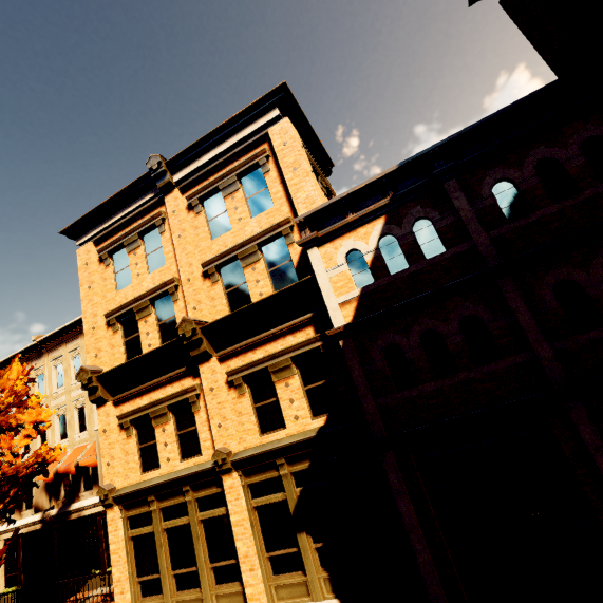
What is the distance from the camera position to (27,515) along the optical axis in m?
19.8

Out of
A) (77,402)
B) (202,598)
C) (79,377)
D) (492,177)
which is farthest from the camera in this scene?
(77,402)

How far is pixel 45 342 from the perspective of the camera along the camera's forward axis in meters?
21.1

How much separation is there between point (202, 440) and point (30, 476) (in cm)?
799

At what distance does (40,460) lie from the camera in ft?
44.2

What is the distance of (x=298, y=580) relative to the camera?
30.2 feet

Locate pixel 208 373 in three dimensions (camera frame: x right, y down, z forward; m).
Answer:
(-3.07, 2.35, 11.24)

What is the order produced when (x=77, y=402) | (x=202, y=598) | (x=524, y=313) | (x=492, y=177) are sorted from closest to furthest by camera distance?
(x=524, y=313)
(x=492, y=177)
(x=202, y=598)
(x=77, y=402)

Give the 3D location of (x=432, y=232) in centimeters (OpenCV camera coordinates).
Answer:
(344, -182, 885)

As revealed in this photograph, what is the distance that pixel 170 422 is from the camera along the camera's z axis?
11823 mm

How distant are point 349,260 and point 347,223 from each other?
104cm

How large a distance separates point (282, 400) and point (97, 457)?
488 inches

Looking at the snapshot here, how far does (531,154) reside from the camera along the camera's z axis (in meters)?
8.02

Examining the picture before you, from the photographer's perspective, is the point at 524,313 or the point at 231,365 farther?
the point at 231,365

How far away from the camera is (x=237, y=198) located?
12305 millimetres

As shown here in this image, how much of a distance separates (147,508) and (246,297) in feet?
25.4

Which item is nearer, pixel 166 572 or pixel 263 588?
pixel 263 588

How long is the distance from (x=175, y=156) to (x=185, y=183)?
3.44 feet

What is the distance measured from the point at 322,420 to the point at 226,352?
379cm

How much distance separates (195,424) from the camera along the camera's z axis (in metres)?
11.5

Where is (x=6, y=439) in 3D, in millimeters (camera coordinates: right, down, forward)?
(-10807, 5051, 12519)

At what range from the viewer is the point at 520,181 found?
316 inches

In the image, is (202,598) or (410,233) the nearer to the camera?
(410,233)
